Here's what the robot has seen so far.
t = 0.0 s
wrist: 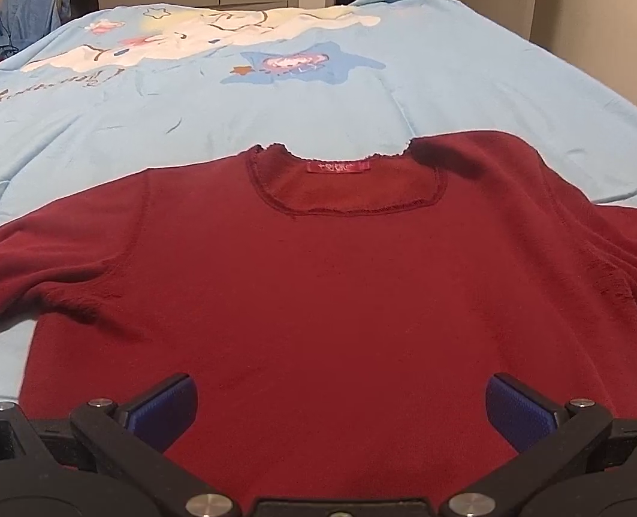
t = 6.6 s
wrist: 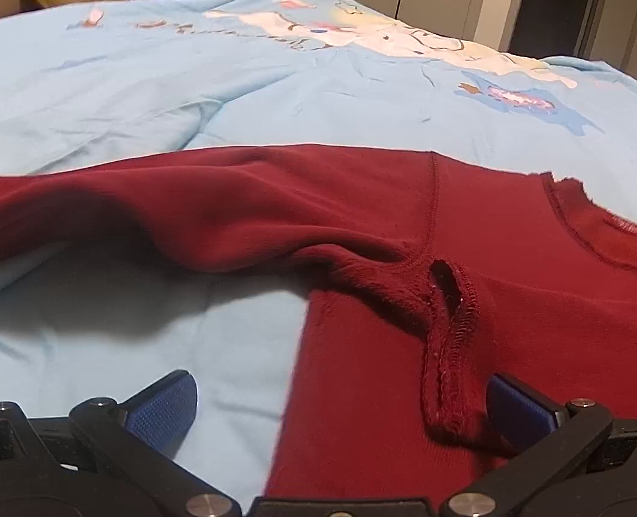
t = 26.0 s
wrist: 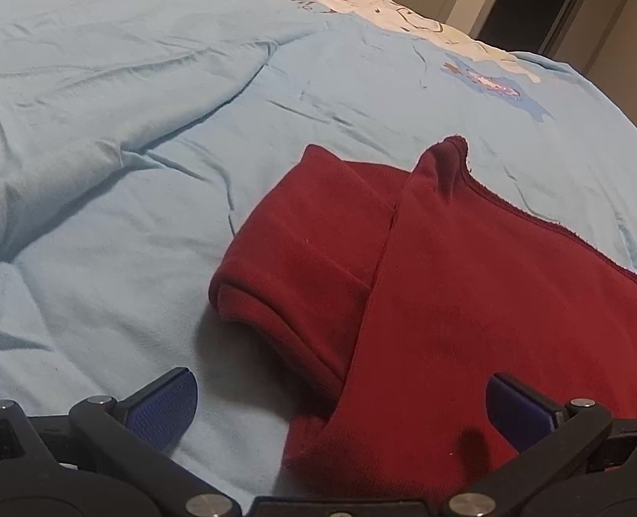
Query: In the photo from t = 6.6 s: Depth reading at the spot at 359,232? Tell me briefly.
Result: It's 0.214m away.
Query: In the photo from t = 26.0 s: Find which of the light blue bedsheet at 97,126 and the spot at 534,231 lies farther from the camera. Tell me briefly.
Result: The spot at 534,231, it's more distant.
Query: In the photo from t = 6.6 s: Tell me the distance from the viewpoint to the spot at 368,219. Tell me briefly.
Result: The camera is 0.249m from the spot at 368,219.
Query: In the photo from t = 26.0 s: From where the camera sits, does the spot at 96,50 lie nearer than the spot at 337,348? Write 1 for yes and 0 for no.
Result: 0
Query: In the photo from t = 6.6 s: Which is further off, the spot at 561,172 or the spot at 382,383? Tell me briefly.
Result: The spot at 561,172, it's more distant.
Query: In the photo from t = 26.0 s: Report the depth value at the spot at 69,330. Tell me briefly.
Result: Maybe 0.147m.
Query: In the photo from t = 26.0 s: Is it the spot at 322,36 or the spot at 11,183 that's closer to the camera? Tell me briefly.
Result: the spot at 11,183
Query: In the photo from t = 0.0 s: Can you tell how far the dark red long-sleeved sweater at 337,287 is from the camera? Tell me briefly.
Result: Somewhere near 0.268m.
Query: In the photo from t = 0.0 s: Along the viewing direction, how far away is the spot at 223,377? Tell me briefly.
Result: Roughly 0.223m from the viewpoint.
